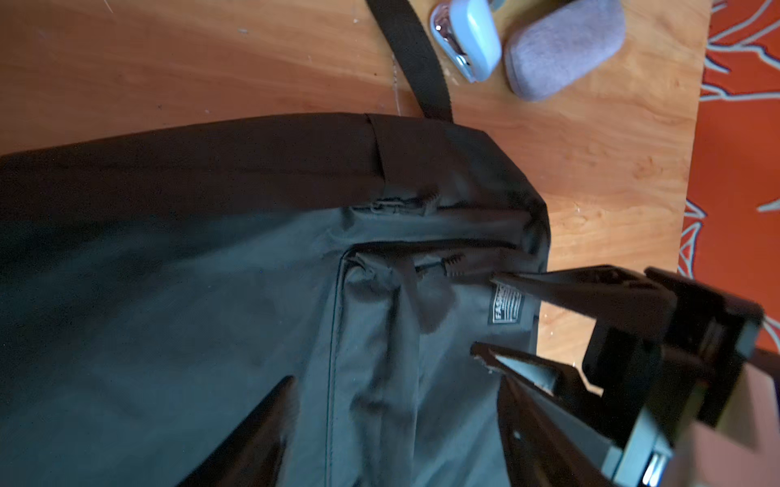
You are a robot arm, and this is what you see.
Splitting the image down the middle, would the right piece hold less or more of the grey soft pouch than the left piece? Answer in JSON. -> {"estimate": "more"}
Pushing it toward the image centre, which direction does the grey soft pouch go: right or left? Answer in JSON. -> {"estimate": "left"}
